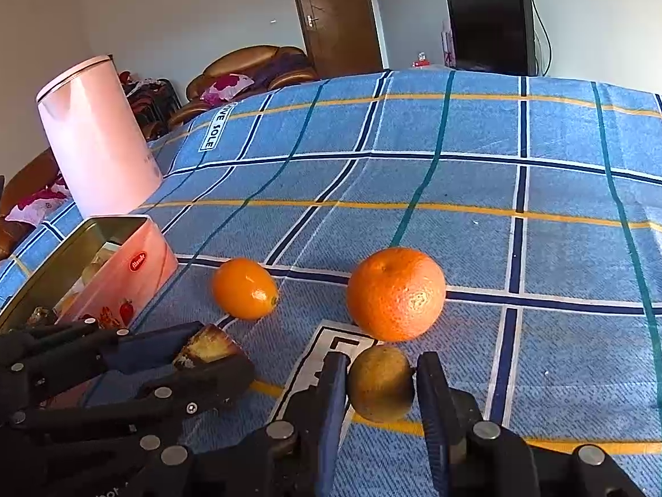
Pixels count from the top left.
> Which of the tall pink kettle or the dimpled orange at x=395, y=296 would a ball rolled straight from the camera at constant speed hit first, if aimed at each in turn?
the dimpled orange
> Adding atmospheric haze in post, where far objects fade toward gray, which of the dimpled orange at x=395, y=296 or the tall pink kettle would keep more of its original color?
the dimpled orange
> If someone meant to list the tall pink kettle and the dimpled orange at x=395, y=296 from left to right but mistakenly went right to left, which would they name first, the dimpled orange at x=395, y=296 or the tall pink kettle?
the dimpled orange
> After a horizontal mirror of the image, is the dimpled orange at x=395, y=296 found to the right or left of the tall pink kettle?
left
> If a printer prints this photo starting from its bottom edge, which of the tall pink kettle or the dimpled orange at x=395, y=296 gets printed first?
the dimpled orange
